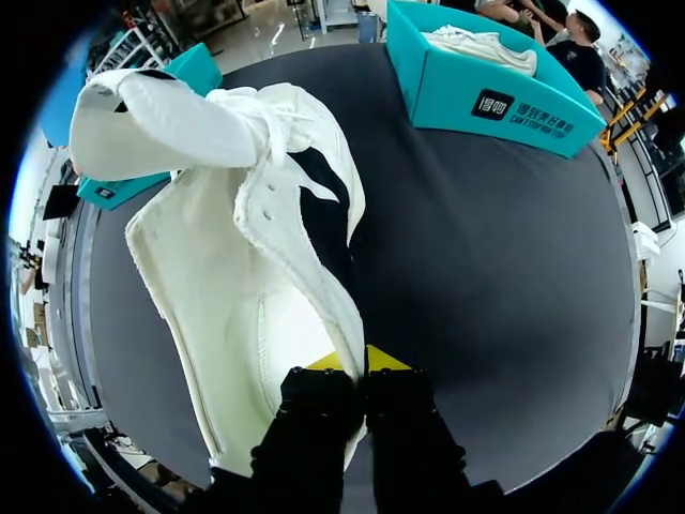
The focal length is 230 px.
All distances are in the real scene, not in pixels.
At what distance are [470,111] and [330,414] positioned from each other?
354 millimetres

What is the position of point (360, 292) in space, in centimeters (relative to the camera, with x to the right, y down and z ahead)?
(0.1, 3.3, 24.8)

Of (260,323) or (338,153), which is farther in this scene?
(260,323)

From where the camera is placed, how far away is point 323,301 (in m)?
0.08

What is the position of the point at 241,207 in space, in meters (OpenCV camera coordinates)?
(-0.040, -0.019, 0.067)

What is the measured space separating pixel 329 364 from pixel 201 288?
4.00 inches

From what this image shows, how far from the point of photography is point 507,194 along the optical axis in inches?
10.29

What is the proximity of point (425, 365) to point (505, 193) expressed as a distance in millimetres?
257

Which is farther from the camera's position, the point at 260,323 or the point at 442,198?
the point at 442,198

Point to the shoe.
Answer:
[247,269]

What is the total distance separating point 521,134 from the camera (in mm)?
252

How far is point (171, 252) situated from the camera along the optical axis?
0.10 m

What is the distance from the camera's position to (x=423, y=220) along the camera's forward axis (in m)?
0.26

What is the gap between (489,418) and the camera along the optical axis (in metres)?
0.21

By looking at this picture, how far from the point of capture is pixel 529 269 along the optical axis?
0.24m

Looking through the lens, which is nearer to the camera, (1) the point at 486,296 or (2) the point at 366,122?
(1) the point at 486,296

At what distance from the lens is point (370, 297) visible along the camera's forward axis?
9.71 inches

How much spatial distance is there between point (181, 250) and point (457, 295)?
26.7 centimetres
